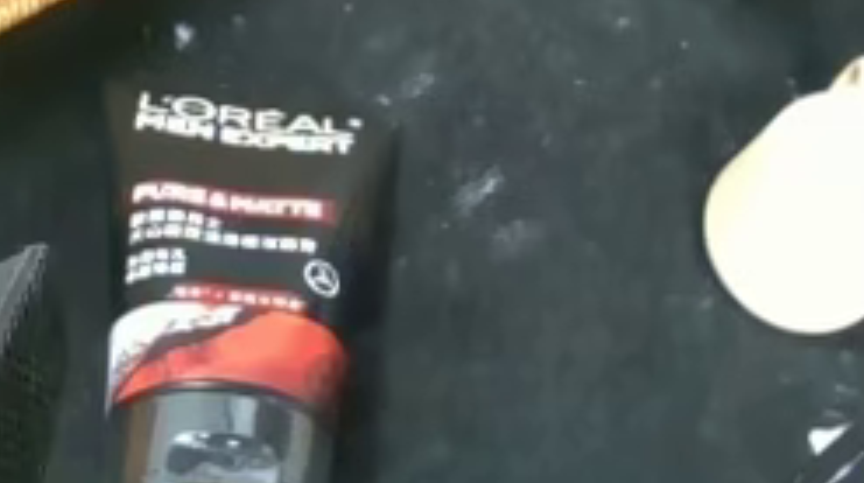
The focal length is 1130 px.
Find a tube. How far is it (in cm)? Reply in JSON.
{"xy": [246, 176], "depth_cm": 27.5}
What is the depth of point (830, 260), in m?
0.288
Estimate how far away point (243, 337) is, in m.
0.240
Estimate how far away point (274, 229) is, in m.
0.264
